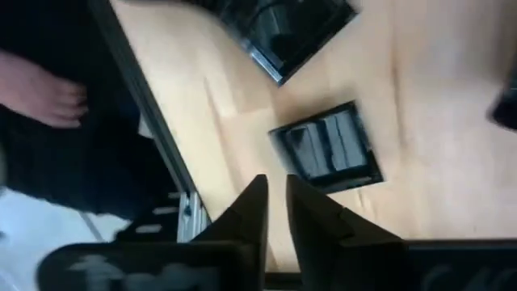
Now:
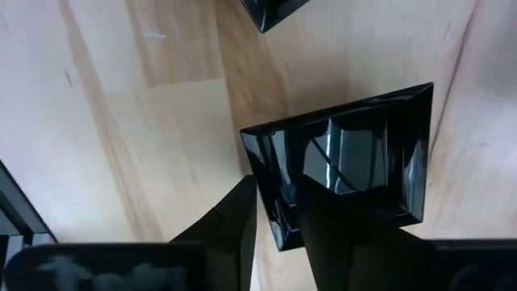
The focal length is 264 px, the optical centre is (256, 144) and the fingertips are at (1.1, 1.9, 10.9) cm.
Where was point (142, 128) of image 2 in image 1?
[237, 134]
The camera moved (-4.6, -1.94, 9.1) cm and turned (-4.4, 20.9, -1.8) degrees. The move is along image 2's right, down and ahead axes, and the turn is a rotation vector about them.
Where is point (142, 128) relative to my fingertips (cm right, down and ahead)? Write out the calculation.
Same point in image 1: (237, 134)
Lens distortion: small
Without the rotation = (237, 134) rotated by (4.4, -20.9, 1.8) degrees = (133, 109)
Shift in y = 109 - 128 = -19 px
Pixels from centre = 109 - 144 = -35 px
Depth = (focal length · move down - pixels from centre · move ahead) / shift = (264 · (-1.94) - (-35) · 9.1) / (-19) = (-512.16 - (-318.5)) / (-19) = -193.66 / (-19) = 10.2 cm
Right of the camera = (x - centre x) · depth / focal length = (142 - 256) · 10.2 / 264 = -4.4 cm
Down from the camera = (y - centre y) · depth / focal length = (128 - 144) · 10.2 / 264 = -0.6 cm
Offset = (right, down, depth) - fingertips = (-4.4, -0.6, 10.2) - (1.1, 1.9, 10.9) = (-5.5, -2.5, -0.7) cm
Would the fingertips close on that exact spot? no
